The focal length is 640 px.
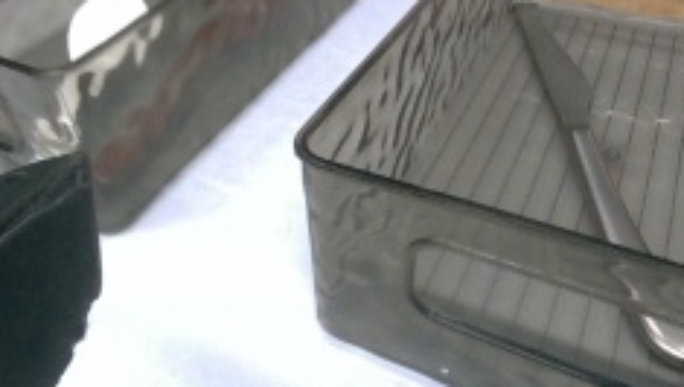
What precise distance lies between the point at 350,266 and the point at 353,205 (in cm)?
2.5

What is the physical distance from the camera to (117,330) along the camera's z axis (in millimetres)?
215

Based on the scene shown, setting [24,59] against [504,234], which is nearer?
[504,234]

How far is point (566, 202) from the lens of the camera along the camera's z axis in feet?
0.82

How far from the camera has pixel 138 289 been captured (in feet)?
0.75

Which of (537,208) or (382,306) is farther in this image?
(537,208)

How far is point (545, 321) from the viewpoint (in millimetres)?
210

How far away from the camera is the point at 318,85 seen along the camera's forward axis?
0.32m

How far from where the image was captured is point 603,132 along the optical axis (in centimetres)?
28.0

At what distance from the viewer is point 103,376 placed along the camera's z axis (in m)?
0.20

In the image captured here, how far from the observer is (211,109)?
0.903 feet

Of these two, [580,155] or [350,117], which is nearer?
[350,117]

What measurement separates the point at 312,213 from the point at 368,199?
0.070 ft

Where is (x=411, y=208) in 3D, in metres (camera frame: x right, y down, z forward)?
(0.017, 0.003, 0.153)

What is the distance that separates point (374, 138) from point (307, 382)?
81 mm

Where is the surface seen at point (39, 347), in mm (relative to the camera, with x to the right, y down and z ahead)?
(-34, 17, 72)

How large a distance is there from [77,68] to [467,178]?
153 mm
